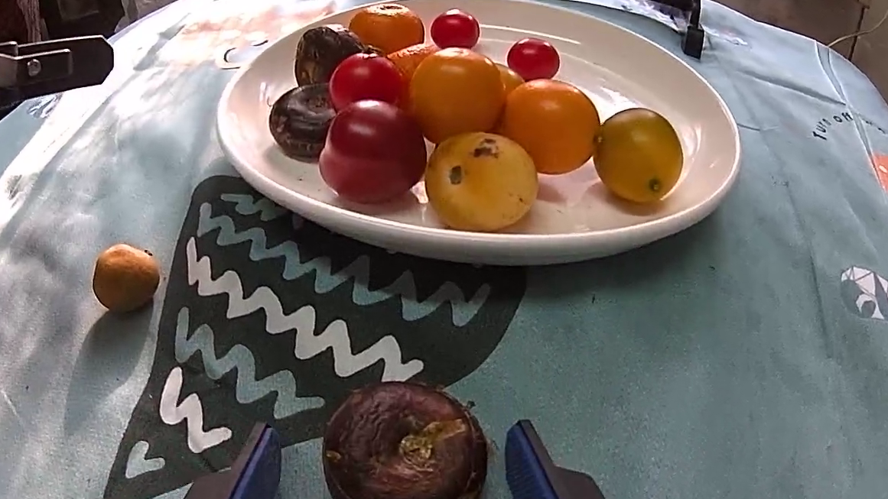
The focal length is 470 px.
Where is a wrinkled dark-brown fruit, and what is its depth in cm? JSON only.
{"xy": [404, 453], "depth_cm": 10.9}
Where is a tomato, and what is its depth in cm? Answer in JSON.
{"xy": [374, 157], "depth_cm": 16.1}
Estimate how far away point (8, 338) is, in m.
0.165
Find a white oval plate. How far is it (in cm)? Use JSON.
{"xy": [638, 63], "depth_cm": 23.0}
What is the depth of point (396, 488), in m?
0.104
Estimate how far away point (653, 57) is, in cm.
22.3
